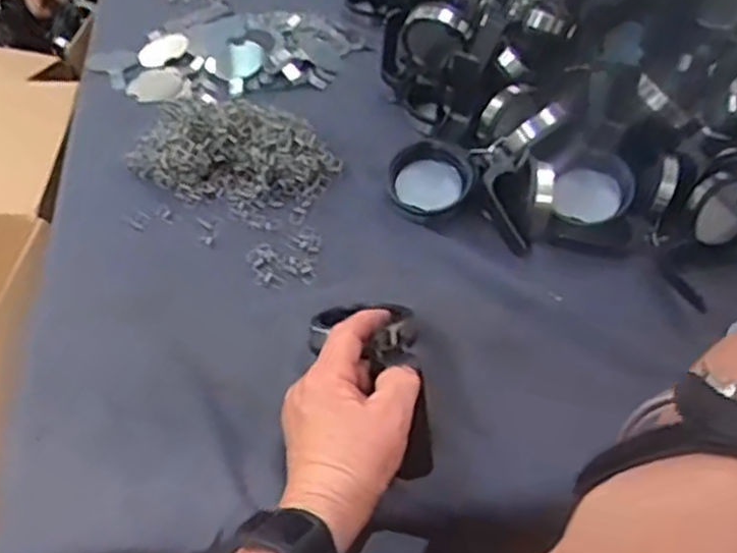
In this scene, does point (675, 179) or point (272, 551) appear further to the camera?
point (675, 179)

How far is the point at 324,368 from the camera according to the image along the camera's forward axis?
0.431 meters

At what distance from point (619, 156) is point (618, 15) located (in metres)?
0.138

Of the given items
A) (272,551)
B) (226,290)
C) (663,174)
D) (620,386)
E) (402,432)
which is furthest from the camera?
(663,174)

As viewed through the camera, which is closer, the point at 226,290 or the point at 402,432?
the point at 402,432

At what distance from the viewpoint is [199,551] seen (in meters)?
0.430

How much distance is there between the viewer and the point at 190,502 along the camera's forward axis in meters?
0.439

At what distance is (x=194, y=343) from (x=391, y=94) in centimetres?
37.3

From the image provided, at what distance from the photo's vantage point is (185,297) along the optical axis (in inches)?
21.81

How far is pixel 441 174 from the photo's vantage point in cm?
64.8

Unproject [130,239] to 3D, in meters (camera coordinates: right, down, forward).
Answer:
(-0.185, -0.029, 0.599)

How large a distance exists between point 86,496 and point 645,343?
38.3 centimetres

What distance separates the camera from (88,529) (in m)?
0.427

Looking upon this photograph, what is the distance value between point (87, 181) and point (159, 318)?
0.596 feet

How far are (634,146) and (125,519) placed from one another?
47.8 cm

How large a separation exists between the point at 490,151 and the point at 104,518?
399 mm

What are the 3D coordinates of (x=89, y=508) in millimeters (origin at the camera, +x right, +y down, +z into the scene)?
(-157, 130, 434)

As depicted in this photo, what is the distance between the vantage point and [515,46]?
689 mm

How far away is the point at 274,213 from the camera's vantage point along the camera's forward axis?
64.0 centimetres

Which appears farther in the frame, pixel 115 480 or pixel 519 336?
pixel 519 336

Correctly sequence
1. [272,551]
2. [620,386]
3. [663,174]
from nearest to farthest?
[272,551] → [620,386] → [663,174]

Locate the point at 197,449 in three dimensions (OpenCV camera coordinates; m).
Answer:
(-0.101, 0.103, 0.460)

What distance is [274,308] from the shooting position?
1.831ft
